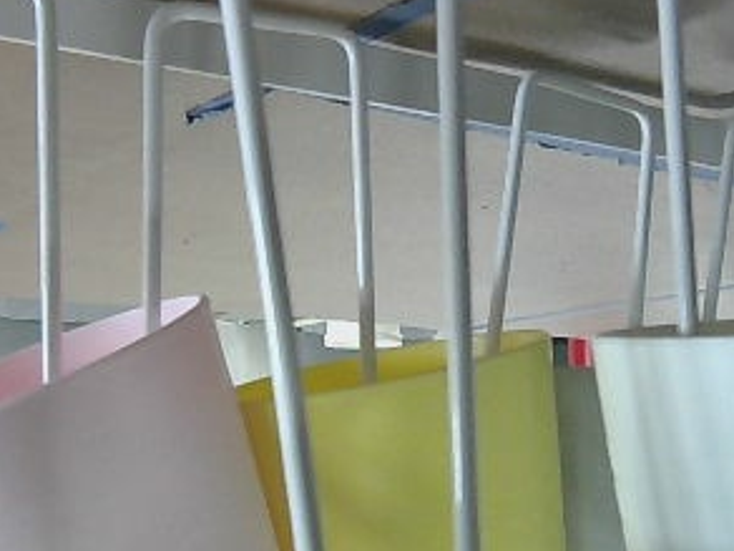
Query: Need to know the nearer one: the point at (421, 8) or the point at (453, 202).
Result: The point at (453, 202)
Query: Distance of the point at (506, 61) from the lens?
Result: ~28.6 cm
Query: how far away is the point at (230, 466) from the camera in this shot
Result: ~21.0 cm
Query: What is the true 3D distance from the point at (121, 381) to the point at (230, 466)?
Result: ~3.0 cm
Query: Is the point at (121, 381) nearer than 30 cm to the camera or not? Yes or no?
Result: Yes
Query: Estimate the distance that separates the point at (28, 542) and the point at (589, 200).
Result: ~29.1 cm
